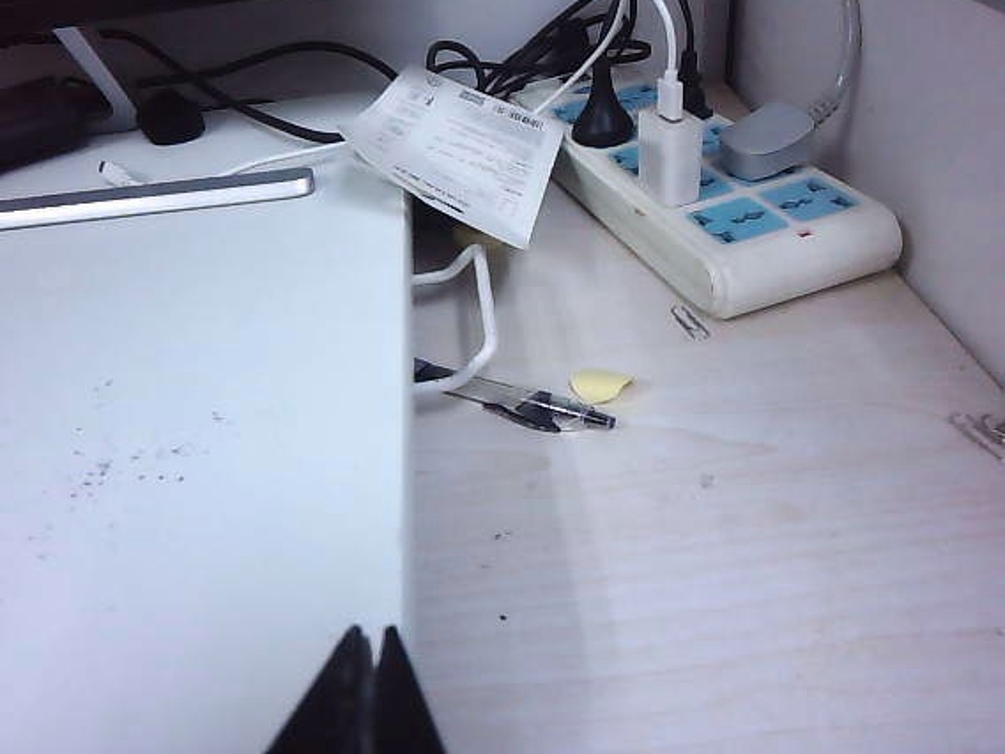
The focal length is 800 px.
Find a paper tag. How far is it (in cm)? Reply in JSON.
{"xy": [471, 153], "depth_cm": 43.4}
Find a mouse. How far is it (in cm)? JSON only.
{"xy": [168, 117], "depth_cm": 49.3}
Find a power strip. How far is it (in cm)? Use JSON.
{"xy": [779, 239], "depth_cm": 37.0}
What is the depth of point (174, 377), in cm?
29.6
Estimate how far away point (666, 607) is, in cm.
26.3
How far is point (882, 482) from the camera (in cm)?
29.4
